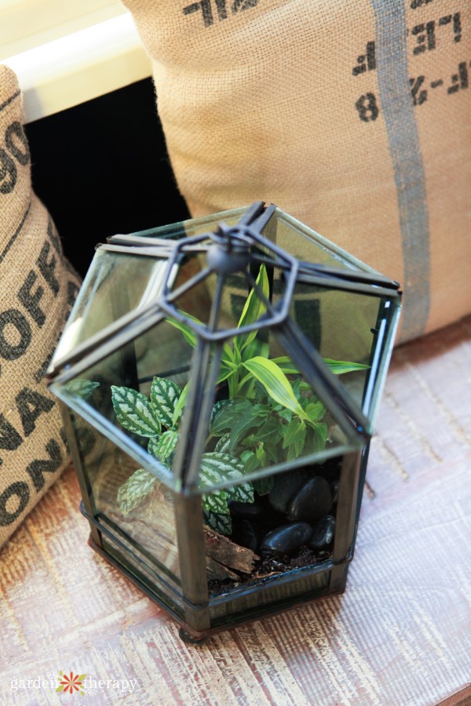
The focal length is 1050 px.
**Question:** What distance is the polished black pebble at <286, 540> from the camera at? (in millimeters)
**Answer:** 661 millimeters

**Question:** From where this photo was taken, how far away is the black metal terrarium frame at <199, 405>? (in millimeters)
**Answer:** 560 millimeters

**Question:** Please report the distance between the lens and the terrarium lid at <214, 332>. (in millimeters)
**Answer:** 555 millimeters

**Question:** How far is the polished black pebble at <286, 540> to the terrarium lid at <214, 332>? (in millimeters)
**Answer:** 172 millimeters

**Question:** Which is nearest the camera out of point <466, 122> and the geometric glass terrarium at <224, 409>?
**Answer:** the geometric glass terrarium at <224, 409>

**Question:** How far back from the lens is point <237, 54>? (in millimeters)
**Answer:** 686 millimeters

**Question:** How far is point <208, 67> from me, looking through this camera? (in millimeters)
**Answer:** 695 millimeters

